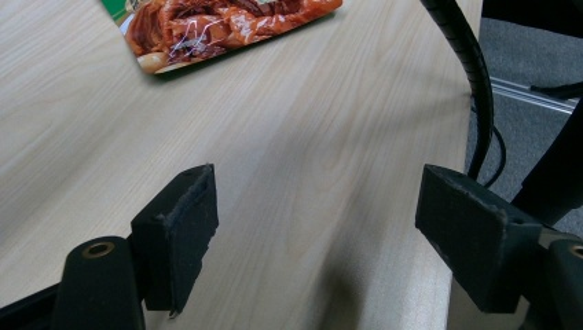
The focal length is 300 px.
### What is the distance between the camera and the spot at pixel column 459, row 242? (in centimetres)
Approx. 8.0 cm.

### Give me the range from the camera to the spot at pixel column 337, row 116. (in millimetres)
Approx. 182 mm.

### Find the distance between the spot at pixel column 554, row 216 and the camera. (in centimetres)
Approx. 35.9 cm.

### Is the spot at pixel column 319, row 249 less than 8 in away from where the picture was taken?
Yes.

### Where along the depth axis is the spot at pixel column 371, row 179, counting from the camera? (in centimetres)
Approx. 15.9 cm.

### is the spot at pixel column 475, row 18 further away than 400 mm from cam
No.

